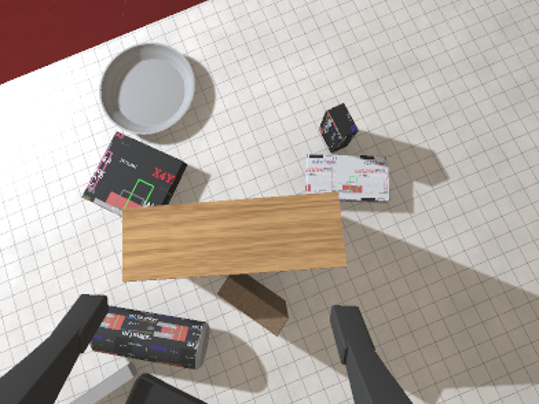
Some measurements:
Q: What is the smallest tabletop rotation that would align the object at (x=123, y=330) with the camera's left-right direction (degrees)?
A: 8 degrees
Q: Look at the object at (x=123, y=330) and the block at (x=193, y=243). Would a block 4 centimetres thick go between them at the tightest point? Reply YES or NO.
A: YES
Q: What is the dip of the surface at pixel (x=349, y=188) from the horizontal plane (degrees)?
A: 0 degrees
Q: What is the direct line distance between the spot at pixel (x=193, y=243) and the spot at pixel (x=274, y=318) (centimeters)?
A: 11 centimetres
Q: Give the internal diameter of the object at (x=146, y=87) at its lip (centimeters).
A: 13 centimetres
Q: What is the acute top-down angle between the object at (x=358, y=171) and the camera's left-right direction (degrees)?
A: 2 degrees
